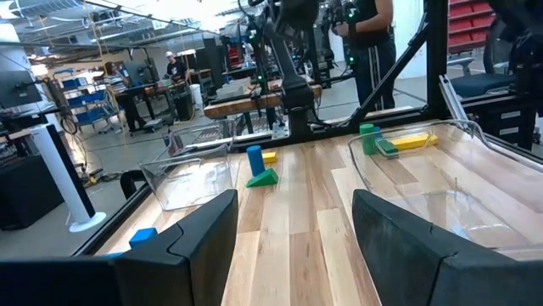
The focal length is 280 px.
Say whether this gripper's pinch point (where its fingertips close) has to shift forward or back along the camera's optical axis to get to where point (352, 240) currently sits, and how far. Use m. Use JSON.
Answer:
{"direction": "forward", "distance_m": 0.249}

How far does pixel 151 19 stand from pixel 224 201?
204.94 inches

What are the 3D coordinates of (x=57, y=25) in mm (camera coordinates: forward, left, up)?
(4106, 3261, 1965)

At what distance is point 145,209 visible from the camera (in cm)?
56.4

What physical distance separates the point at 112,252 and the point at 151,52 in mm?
4881

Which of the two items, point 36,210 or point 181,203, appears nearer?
point 181,203

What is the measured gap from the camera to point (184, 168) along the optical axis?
53.3 cm

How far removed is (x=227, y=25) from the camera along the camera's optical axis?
15.027 feet

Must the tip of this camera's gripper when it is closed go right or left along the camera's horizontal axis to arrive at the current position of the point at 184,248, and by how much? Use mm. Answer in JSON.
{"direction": "left", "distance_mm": 30}

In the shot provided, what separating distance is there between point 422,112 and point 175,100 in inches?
186.72

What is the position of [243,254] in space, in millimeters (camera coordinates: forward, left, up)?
(374, 40, -135)

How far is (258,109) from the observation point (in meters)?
1.842

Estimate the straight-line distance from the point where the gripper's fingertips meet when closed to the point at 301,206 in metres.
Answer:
0.355

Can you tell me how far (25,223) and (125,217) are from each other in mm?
3076

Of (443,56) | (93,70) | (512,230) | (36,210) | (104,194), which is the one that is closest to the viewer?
(512,230)

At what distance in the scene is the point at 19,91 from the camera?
308.7 cm

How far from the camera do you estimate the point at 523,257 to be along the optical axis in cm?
28.2

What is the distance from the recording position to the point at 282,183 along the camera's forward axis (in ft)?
1.826

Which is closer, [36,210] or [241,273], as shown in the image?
[241,273]

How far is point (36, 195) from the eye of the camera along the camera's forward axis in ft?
9.188

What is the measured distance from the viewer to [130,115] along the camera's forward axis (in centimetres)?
481.1

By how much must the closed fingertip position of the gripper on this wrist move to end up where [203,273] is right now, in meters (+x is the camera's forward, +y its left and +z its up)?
(-0.043, 0.027, -0.009)

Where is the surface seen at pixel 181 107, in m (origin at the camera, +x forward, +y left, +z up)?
(4.917, 1.650, 0.856)

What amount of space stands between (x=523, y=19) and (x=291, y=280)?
32.68 inches

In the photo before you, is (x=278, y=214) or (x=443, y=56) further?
(x=443, y=56)

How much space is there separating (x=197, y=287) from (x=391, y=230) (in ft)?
0.178

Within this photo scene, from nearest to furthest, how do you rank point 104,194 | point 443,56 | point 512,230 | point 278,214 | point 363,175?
point 512,230, point 278,214, point 363,175, point 443,56, point 104,194
